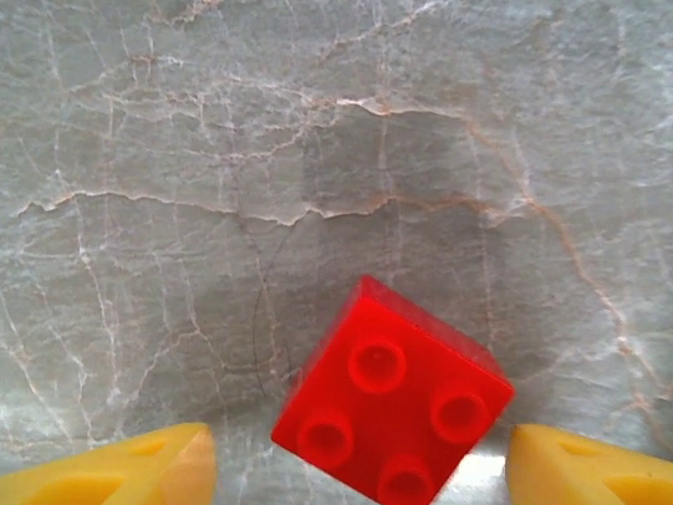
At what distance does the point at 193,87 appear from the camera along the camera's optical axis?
0.317 feet

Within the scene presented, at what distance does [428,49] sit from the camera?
3.64 inches

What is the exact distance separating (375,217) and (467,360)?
0.113ft

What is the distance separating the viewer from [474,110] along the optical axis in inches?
3.68

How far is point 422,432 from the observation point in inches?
3.10

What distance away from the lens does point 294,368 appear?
0.104m

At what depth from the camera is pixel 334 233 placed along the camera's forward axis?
99 millimetres

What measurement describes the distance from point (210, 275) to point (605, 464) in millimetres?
78

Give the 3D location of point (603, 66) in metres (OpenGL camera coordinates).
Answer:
(0.050, 0.035, -0.091)

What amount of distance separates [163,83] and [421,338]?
0.227 ft

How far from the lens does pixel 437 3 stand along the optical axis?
9.1 centimetres

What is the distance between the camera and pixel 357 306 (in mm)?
78

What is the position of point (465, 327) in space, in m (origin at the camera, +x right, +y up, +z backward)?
(0.027, -0.016, -0.100)

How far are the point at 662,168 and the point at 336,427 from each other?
3.10 inches

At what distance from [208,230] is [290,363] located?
0.033 meters

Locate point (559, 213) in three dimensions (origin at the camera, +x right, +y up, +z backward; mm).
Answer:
(44, 8, -95)

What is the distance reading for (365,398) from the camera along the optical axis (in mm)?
79

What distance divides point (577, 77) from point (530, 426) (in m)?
0.065
